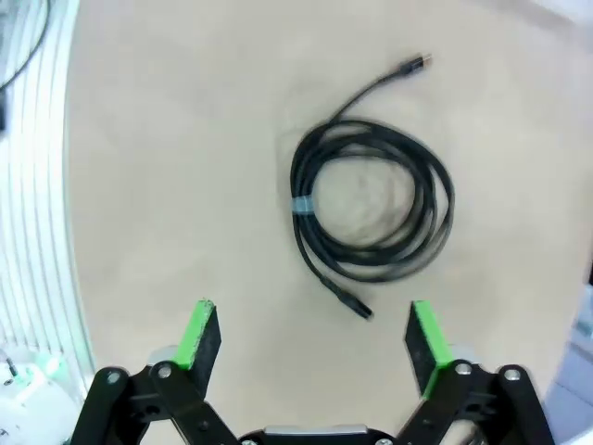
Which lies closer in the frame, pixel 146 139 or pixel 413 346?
pixel 413 346

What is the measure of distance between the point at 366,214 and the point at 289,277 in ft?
0.280

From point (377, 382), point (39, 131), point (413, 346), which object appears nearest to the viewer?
point (413, 346)

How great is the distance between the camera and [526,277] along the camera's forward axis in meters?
0.311

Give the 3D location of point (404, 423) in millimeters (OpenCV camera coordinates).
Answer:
(126, 228, 335)

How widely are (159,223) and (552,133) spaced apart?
1.338 feet

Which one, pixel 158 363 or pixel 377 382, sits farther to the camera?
pixel 377 382

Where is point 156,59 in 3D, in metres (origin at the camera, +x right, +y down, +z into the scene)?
(-0.119, -0.143, 0.240)

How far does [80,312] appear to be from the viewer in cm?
42.7

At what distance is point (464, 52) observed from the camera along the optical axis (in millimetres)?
256

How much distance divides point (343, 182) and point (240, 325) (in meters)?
0.156

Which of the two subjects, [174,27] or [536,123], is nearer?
[174,27]

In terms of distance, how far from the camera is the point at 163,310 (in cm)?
28.5

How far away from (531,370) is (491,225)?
23.2cm

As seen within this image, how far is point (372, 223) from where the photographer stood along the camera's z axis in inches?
11.17

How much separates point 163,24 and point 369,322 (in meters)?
0.327

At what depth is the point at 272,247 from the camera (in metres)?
0.281

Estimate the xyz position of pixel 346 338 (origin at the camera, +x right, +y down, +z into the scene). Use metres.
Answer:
(0.047, 0.104, 0.305)

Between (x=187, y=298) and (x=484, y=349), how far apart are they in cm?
32.2

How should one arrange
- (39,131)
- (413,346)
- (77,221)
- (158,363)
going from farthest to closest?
(39,131) > (77,221) > (413,346) > (158,363)

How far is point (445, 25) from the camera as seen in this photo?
0.818ft

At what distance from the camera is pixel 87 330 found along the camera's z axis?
0.284m

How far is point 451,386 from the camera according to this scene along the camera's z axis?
0.083 metres
